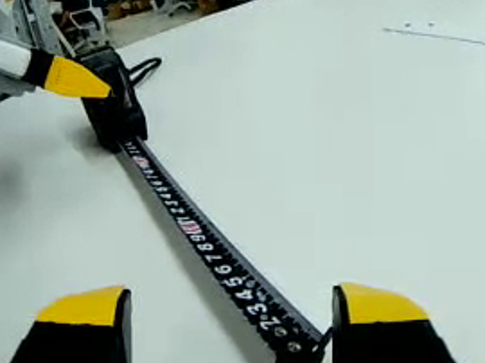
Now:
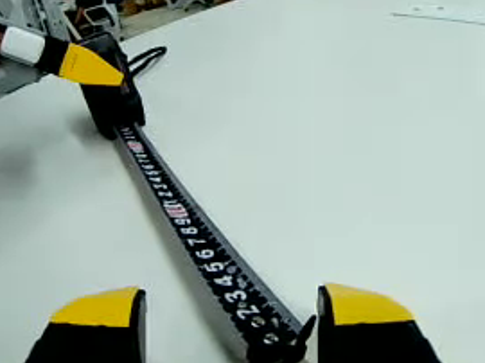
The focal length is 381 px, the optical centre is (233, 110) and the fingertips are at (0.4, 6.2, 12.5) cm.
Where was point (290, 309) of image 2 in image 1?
[308, 319]
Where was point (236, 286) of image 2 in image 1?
[256, 299]
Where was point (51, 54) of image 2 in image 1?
[36, 67]
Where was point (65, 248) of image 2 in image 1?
[76, 261]
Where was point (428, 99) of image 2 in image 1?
[422, 119]
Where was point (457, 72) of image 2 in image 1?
[449, 92]
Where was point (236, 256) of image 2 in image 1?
[253, 271]
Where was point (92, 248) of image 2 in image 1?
[104, 261]
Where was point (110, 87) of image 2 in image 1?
[102, 99]
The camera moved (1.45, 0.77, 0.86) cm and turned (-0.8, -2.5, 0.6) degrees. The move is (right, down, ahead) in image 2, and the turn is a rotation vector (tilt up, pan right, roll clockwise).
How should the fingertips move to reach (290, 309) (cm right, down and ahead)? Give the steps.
Match in image 1: (308, 319)
Lens distortion: too large to triangulate
Depth by eye ≈ 13.4 cm
Right of the camera ≈ 2.2 cm
Down from the camera ≈ 7.8 cm
From the fingertips = (right, down, depth) − fingertips = (2.2, 7.8, 13.4) − (0.4, 6.2, 12.5) = (1.8, 1.6, 0.9) cm
Would closing now pinch that exact spot? maybe
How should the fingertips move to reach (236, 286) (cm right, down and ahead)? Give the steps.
Match in image 1: (256, 299)
Lens distortion: noticeable, but triangulation still works here
With the camera's turn undone = (256, 299) rotated by (0.8, 2.5, -0.6) degrees = (274, 293)
Shift in x = 274 − 236 = 38 px
Pixels from centre = 274 − 233 = 41 px
Depth = (focal length × move right − pixels from centre × move ahead) ÷ shift = (381 × 1.45 − 41 × 0.86) ÷ 38 = (552.45 − 35.26) ÷ 38 = 517.19 ÷ 38 = 13.6 cm
Right of the camera ≈ 0.1 cm
Down from the camera ≈ 6.8 cm
From the fingertips = (right, down, depth) − fingertips = (0.1, 6.8, 13.6) − (0.4, 6.2, 12.5) = (-0.3, 0.6, 1.1) cm
Would closing now pinch that exact spot? maybe
